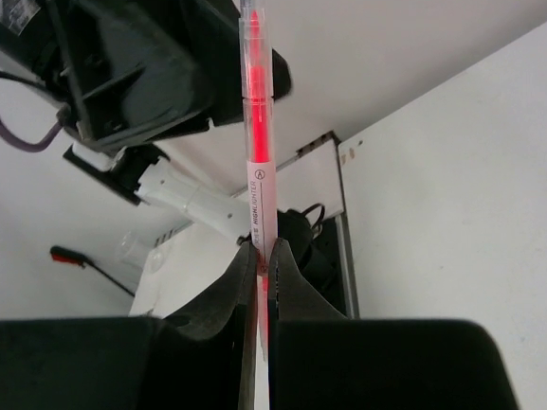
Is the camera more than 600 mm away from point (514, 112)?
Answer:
no
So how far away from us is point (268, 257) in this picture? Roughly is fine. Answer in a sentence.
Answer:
I'd say 127 mm.
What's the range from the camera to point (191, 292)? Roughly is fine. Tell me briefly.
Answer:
Estimated at 783 mm.
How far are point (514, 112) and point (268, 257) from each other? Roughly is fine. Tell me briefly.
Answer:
About 507 mm apart.
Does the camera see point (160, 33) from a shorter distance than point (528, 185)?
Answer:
yes
